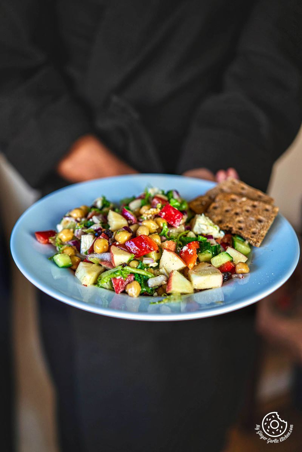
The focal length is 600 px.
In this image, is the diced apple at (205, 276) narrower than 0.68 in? no
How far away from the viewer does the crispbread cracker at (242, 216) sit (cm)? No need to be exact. Close to 57 cm.
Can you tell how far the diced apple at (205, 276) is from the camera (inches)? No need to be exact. Its depth is about 19 in.
